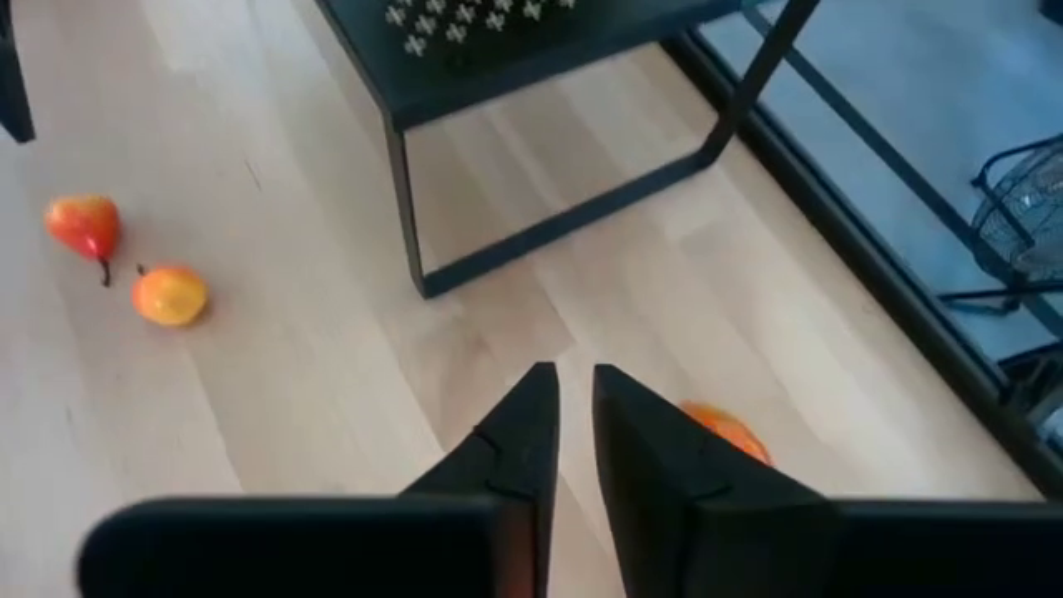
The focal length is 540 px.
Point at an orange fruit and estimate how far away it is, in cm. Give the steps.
Position in the image: (171, 288)
Opposite edges: (169, 266), (169, 324)
Size in pixels = 324 - 266 = 58 px
Actual size ≈ 2.9 cm
Depth = focal length * actual size / size in pixels = 540 * 2.9 / 58 = 27.0 cm
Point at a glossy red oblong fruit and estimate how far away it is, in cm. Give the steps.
Position in the image: (83, 223)
Opposite edges: (73, 250), (114, 206)
Size in pixels = sqrt((114 - 73)^2 + (250 - 206)^2) = 60 px
Actual size ≈ 3.0 cm
Depth = focal length * actual size / size in pixels = 540 * 3.0 / 60 = 27.0 cm
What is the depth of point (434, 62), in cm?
18.5
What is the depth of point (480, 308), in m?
0.316
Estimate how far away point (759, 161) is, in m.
0.388
